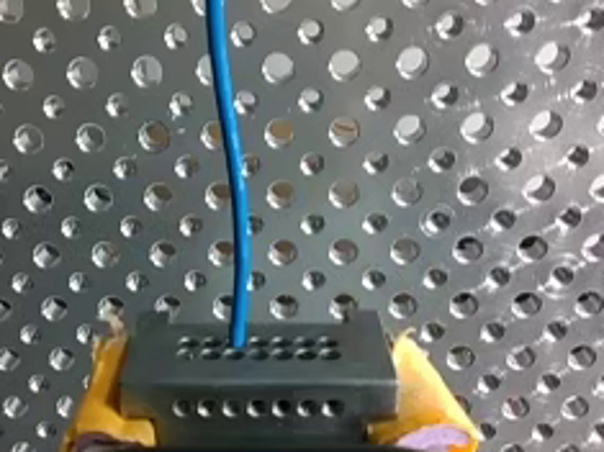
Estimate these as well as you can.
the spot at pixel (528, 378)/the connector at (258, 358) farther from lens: The spot at pixel (528, 378).
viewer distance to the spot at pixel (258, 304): 26 centimetres.
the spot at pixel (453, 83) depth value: 24 centimetres.
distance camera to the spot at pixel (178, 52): 23 centimetres.
